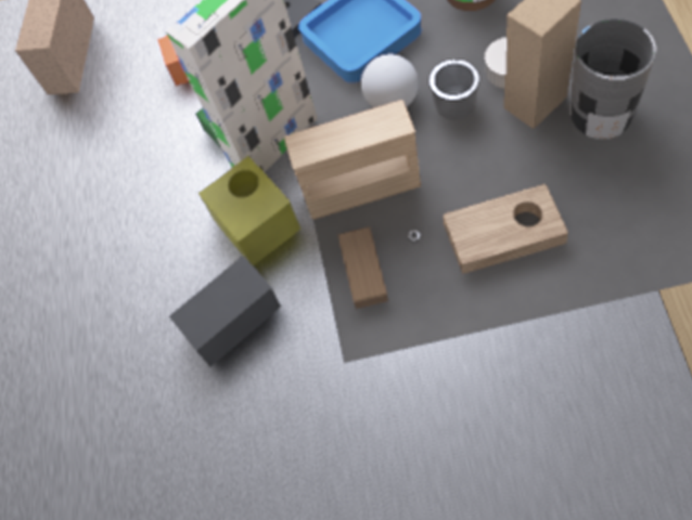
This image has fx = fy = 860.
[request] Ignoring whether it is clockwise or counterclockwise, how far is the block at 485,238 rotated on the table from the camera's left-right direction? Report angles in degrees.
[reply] 15 deg.
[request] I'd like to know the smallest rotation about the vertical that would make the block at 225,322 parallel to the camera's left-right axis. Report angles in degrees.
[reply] 41 deg.
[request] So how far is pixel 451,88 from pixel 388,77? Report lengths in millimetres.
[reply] 77 millimetres.
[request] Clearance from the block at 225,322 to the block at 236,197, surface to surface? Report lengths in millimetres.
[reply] 9 millimetres.
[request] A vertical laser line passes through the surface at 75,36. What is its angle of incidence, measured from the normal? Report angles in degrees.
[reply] 90 deg.
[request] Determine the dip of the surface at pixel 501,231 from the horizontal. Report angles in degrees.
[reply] 0 deg.
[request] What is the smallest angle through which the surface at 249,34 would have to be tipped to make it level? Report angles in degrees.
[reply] 90 deg.
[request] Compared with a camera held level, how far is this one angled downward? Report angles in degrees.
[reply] 64 deg.
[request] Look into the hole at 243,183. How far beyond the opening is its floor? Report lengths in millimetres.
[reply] 24 millimetres.
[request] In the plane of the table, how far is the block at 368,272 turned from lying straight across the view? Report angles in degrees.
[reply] 78 deg.
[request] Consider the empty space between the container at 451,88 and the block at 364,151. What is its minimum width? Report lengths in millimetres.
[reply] 53 millimetres.
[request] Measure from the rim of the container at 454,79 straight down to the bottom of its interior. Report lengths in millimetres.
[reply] 34 millimetres.
